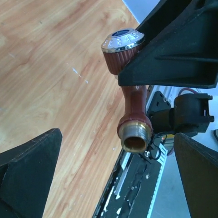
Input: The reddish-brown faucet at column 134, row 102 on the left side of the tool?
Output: no
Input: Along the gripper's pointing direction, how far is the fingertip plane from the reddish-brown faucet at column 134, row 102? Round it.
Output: ~1 in
